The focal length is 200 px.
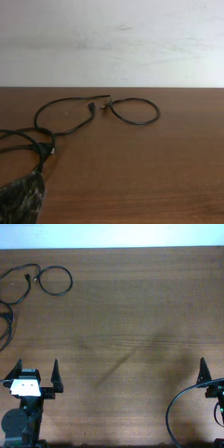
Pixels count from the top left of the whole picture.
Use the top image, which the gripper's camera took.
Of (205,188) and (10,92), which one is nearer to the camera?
(205,188)

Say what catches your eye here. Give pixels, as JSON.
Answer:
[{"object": "ring", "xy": [134, 111]}]

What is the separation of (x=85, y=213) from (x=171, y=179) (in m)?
0.13

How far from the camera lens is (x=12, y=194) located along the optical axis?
79 millimetres

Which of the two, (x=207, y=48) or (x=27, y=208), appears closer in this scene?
(x=27, y=208)

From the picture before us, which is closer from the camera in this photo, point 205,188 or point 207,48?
point 205,188

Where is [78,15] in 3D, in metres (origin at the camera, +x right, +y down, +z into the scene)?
(-0.085, -0.255, 0.550)

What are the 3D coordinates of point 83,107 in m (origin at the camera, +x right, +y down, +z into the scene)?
(-0.071, -0.012, 0.531)

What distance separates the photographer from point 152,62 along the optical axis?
581mm

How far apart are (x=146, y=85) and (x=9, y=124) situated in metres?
0.37

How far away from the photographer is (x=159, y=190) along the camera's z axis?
28.8cm

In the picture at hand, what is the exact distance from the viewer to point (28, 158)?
1.225 ft

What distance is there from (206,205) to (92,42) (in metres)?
0.49

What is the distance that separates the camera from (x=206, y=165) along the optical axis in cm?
31.9

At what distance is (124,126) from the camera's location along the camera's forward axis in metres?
0.44

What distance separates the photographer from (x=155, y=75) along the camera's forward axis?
1.967 feet

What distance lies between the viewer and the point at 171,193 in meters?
0.28

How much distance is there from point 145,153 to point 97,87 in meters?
0.33
